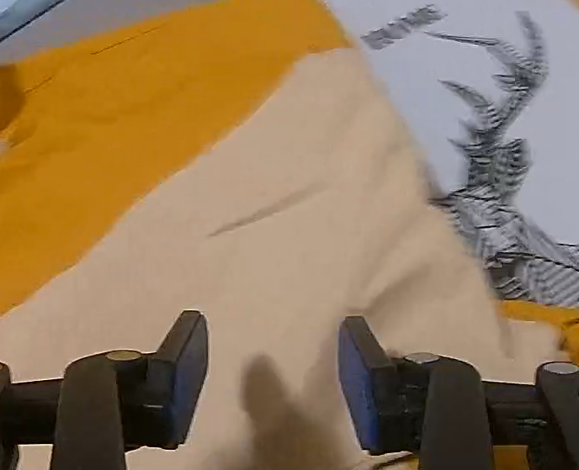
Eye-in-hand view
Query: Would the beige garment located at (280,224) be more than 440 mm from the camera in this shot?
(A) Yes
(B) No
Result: (B)
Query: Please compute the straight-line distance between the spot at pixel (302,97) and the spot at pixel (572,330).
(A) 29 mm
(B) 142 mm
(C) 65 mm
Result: (B)
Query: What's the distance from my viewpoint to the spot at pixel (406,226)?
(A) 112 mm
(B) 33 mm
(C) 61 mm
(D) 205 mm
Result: (D)
